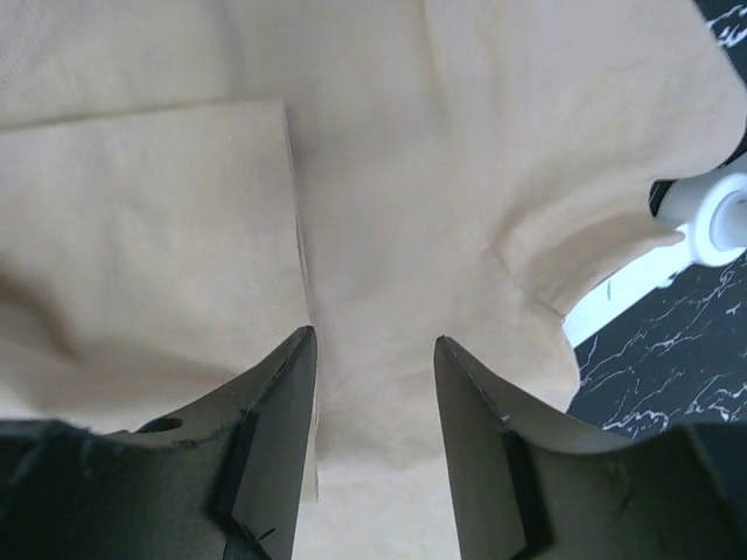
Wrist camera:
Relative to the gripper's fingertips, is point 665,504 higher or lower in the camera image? Lower.
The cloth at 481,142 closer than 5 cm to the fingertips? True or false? False.
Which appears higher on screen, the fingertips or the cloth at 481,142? The cloth at 481,142.
